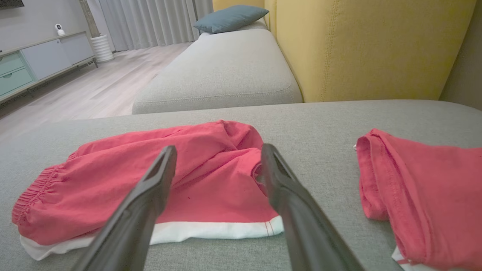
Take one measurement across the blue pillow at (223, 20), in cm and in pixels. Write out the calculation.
Real size ≈ 51.6 cm
Edge pixels: (199, 29), (262, 8)
Size in pixels = sqrt((262 - 199)^2 + (29 - 8)^2) = 66 px
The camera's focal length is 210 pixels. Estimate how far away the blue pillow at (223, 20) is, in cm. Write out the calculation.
Distance from the camera = focal length * real size / size in pixels = 210 * 51.6 / 66 = 164.2 cm
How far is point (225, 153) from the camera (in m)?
0.23
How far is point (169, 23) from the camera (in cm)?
352.5
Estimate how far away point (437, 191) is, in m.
0.18
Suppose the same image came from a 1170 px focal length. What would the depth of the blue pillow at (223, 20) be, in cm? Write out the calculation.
Distance from the camera = focal length * real size / size in pixels = 1170 * 51.6 / 66 = 914.7 cm
